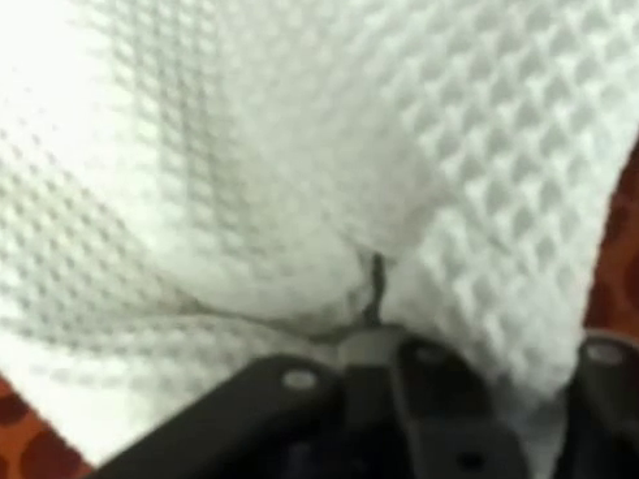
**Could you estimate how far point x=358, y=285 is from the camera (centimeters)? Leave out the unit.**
14.4

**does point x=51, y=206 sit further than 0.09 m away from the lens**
Yes.

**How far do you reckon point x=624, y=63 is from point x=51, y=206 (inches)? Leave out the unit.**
3.5

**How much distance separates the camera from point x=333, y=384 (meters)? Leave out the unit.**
0.121

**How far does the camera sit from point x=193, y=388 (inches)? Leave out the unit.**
5.5

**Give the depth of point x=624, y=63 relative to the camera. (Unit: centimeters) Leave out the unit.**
12.9

